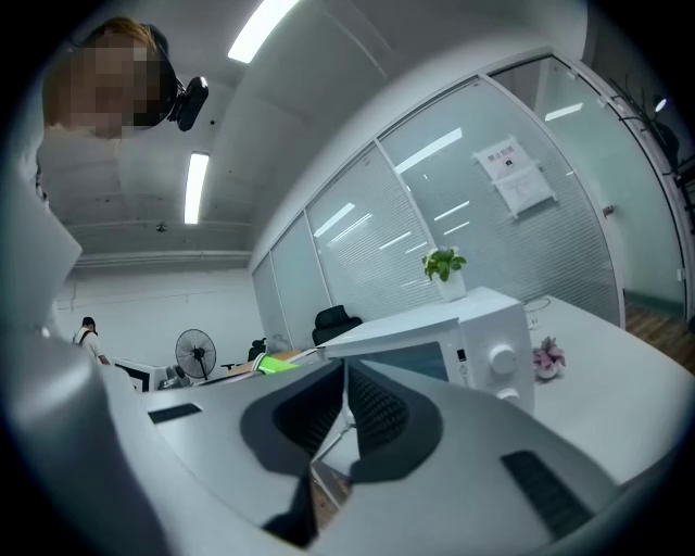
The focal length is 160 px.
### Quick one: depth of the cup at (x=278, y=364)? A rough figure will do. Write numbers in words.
twenty centimetres

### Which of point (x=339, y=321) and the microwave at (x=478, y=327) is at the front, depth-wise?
the microwave at (x=478, y=327)

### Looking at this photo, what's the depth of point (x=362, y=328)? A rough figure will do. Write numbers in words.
fifty-one centimetres

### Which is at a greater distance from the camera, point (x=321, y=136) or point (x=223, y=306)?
point (x=223, y=306)

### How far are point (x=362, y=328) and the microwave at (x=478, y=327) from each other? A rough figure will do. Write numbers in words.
thirty-six centimetres

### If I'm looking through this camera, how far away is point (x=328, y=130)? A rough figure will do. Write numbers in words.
one hundred fifty-three centimetres

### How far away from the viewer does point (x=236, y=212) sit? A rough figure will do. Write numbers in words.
two hundred eighty-four centimetres

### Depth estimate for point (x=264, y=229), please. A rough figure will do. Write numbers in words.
two hundred fifty-eight centimetres

